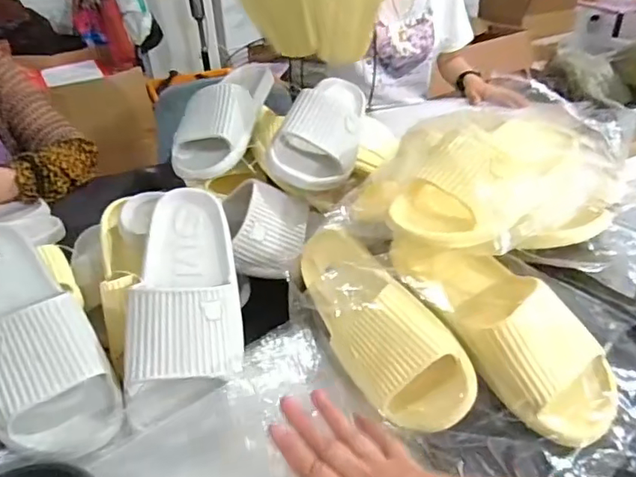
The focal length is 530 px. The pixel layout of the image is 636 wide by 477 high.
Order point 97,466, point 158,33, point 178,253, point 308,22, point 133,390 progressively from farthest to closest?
point 158,33 > point 308,22 > point 178,253 > point 133,390 > point 97,466

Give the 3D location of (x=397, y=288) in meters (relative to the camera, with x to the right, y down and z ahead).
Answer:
(0.074, 0.047, 0.501)

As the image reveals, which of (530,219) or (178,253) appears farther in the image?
(178,253)

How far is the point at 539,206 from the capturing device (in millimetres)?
526

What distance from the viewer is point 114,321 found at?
0.557 metres

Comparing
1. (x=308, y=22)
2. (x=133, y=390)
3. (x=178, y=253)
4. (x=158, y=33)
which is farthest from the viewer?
(x=158, y=33)

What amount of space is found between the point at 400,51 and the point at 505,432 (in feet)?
3.530

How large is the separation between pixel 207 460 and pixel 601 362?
0.356 m

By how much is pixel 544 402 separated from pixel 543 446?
0.141ft

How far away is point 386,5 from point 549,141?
83.0 cm

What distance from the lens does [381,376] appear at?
0.491 meters

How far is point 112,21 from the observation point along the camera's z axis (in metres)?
2.454

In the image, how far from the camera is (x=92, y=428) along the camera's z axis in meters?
0.465

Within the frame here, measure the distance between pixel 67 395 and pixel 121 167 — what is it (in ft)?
6.898

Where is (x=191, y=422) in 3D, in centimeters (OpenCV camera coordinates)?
(-11.4, 16.6, 47.4)

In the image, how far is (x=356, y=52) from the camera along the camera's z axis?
87.3cm

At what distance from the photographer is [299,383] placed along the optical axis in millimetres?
511

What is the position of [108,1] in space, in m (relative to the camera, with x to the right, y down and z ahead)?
(-0.967, -1.094, 2.401)

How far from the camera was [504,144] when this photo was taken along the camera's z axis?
59.0 centimetres

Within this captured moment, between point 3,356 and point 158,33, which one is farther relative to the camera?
point 158,33

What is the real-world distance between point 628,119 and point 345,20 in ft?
1.388

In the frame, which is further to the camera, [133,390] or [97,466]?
[133,390]

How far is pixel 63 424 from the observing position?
1.505ft
